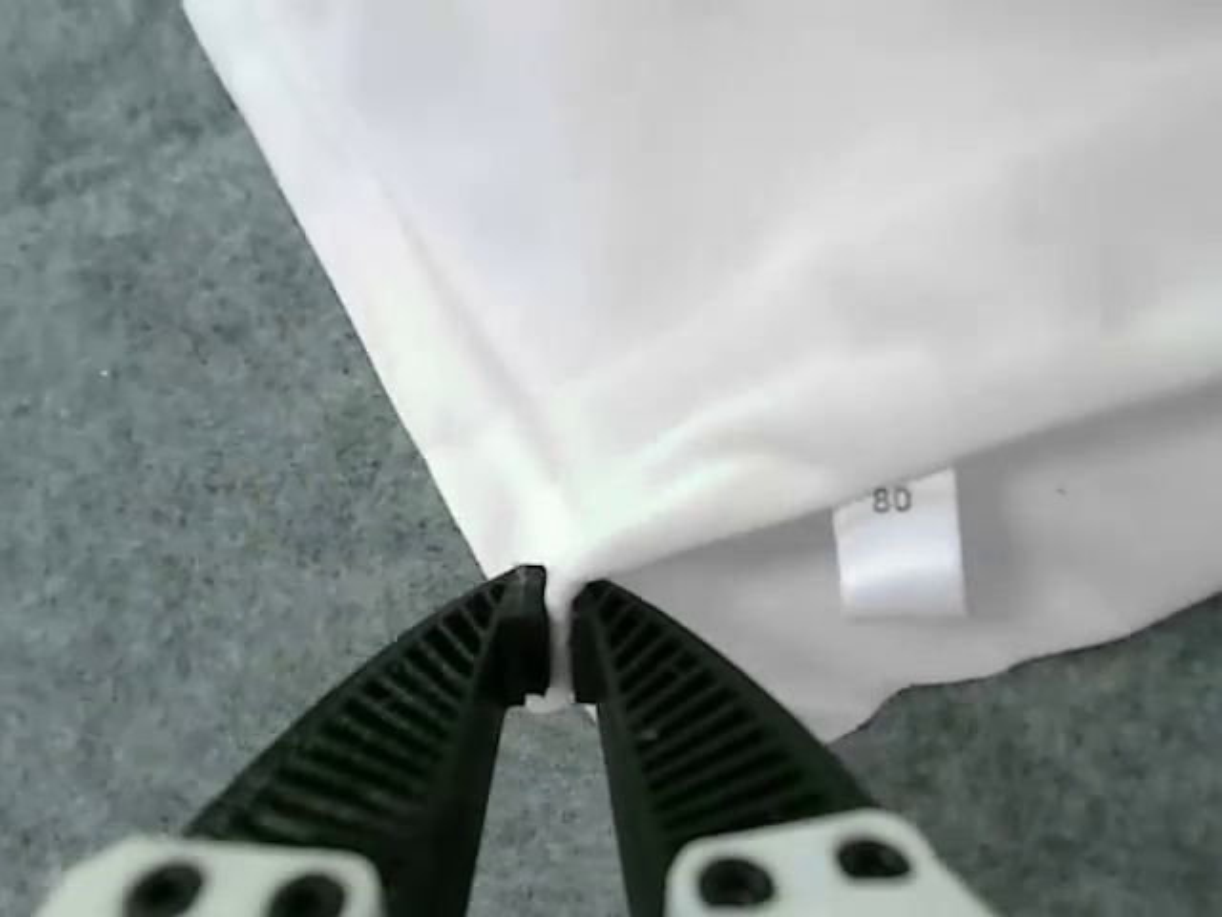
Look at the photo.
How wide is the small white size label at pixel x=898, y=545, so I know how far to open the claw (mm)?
15 mm or so.
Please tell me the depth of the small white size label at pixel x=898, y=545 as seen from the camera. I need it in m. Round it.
Its depth is about 0.12 m.
